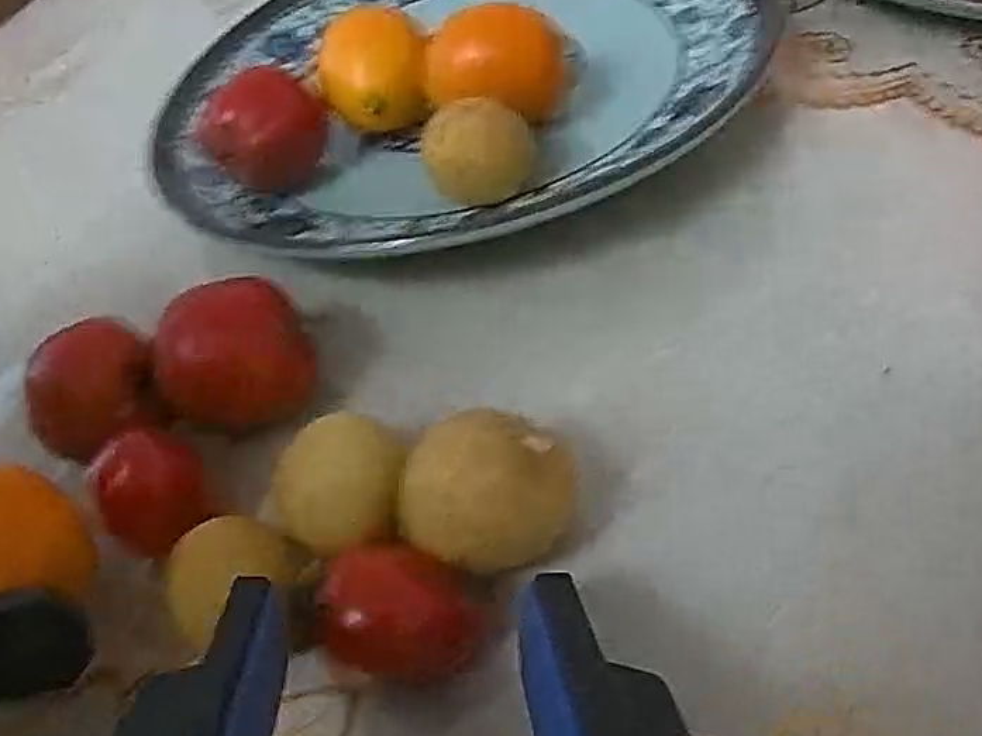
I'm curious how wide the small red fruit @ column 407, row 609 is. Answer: 2.5 cm, roughly.
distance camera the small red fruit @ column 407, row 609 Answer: Close to 12.0 cm.
